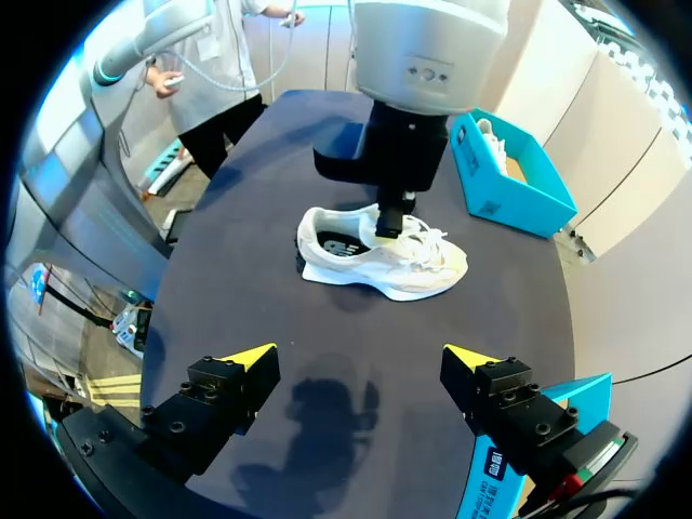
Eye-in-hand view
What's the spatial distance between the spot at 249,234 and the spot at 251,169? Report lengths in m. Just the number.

0.201

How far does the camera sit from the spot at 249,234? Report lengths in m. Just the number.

0.405

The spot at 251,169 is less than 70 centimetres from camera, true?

yes

